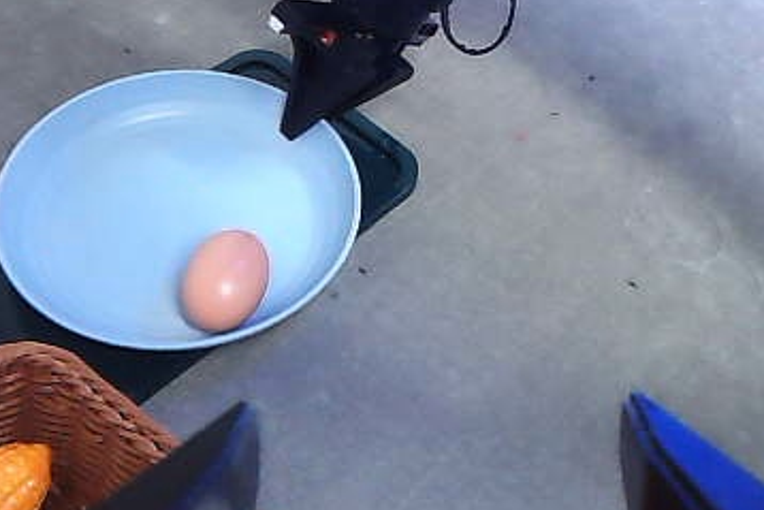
Q1. What's the minimum gripper opening that fits around the egg @ <225, 278> in centimetres? Leave out the unit.
A1. 4.6

